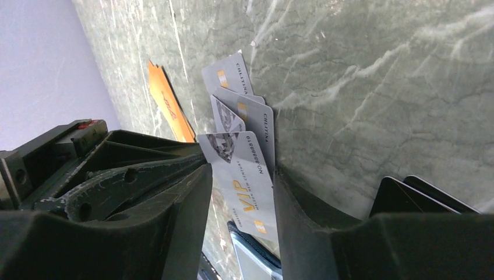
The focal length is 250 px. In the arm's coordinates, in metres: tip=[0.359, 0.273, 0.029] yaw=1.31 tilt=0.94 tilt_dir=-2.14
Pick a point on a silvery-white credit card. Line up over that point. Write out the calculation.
Silvery-white credit card: pixel (230, 149)
Where the gripper would land: (257, 162)
Error right in the picture ≈ -0.020 m
Error up in the picture ≈ 0.002 m
Picture right, in the arm's axes = (cos(yaw), sin(yaw)) = (cos(1.31), sin(1.31)) = (0.258, 0.966)
Picture up, in the arm's axes = (-sin(yaw), cos(yaw)) = (-0.966, 0.258)
Move = error right × picture right + error up × picture up = -0.020 × (0.258, 0.966) + 0.002 × (-0.966, 0.258) = (-0.007, -0.019) m
Goal = tip + move = (0.359, 0.273) + (-0.007, -0.019) = (0.352, 0.254) m
Distance to move = √((-0.007)² + (-0.019)²) = 0.02025 m
Lined up already (within 0.02 m)? 0.02025 ≥ 0.02, so no
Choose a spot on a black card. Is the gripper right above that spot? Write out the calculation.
Black card: pixel (412, 180)
Where the gripper would land: (257, 162)
Error right in the picture ≈ 0.075 m
Error up in the picture ≈ 0.040 m (measured in the arm's xy plane; from this camera angle, the point appears below the landing spot)
Picture right, in the arm's axes = (cos(yaw), sin(yaw)) = (cos(1.31), sin(1.31)) = (0.258, 0.966)
Picture up, in the arm's axes = (-sin(yaw), cos(yaw)) = (-0.966, 0.258)
Move = error right × picture right + error up × picture up = 0.075 × (0.258, 0.966) + 0.040 × (-0.966, 0.258) = (-0.019, 0.083) m
Goal = tip + move = (0.359, 0.273) + (-0.019, 0.083) = (0.340, 0.356) m
Distance to move = √((-0.019)² + 0.083²) = 0.085 m
Lined up (within 0.02 m)? 0.085 ≥ 0.02, so no
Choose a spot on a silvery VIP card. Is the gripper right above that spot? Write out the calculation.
Silvery VIP card: pixel (229, 122)
Where the gripper would land: (257, 162)
Error right in the picture ≈ -0.034 m
Error up in the picture ≈ 0.012 m
Picture right, in the arm's axes = (cos(yaw), sin(yaw)) = (cos(1.31), sin(1.31)) = (0.258, 0.966)
Picture up, in the arm's axes = (-sin(yaw), cos(yaw)) = (-0.966, 0.258)
Move = error right × picture right + error up × picture up = -0.034 × (0.258, 0.966) + 0.012 × (-0.966, 0.258) = (-0.020, -0.030) m
Goal = tip + move = (0.359, 0.273) + (-0.020, -0.030) = (0.339, 0.243) m
Distance to move = √((-0.020)² + (-0.030)²) = 0.036 m
Lined up (within 0.02 m)? 0.036 ≥ 0.02, so no
